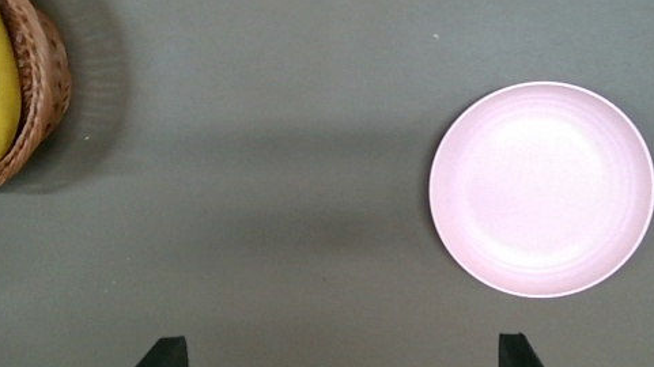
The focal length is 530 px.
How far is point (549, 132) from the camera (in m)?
0.476
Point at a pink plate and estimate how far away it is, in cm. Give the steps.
Pixel: (543, 181)
Edges: (542, 82), (542, 296)
Apparent size = 296 − 82 = 214 px
True size ≈ 19.6 cm
Depth = focal length × true size / apparent size = 530 × 19.6 / 214 = 48.5 cm
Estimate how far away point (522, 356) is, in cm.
13.1
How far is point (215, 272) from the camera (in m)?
0.542
